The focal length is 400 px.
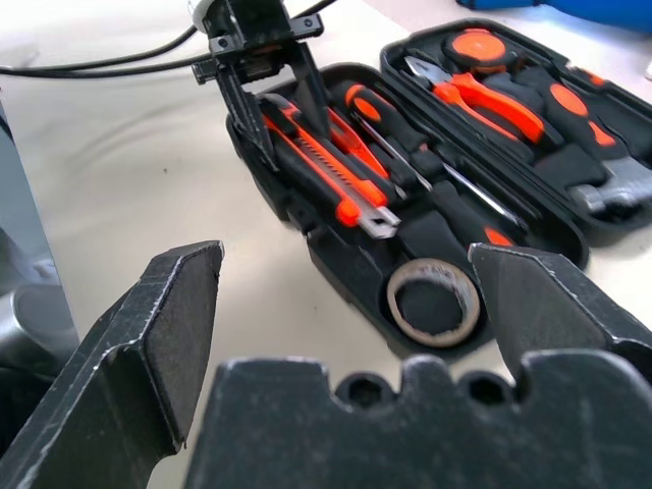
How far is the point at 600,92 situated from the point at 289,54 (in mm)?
234

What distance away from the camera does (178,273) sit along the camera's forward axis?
0.241 ft

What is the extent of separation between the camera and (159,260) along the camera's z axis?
0.258 feet

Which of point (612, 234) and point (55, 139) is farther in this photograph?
point (55, 139)

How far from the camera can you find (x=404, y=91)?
307 millimetres

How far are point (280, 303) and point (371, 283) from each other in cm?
5.4

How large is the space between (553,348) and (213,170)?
26.9cm

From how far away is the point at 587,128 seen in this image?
0.275 metres

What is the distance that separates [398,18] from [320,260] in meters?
0.298

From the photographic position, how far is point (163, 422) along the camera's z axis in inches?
2.58

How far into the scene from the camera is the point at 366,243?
0.771 ft

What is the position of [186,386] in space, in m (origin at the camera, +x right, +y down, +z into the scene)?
(-0.024, 0.026, 0.072)

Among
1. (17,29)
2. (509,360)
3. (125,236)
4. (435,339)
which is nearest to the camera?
(509,360)

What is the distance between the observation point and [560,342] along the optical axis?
0.224ft

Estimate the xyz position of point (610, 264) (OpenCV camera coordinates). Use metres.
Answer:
(0.164, 0.012, 0.227)

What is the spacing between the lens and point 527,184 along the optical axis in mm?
247

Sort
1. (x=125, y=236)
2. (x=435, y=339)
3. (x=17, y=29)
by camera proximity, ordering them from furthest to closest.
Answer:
(x=17, y=29)
(x=125, y=236)
(x=435, y=339)

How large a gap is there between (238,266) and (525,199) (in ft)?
0.593

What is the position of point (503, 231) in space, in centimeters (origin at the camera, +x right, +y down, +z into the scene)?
(10.9, -0.7, 24.1)

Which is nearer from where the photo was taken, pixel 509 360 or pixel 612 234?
pixel 509 360

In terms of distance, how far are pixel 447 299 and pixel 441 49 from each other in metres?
0.242

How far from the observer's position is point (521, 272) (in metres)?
0.080

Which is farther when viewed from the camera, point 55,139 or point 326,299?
point 55,139
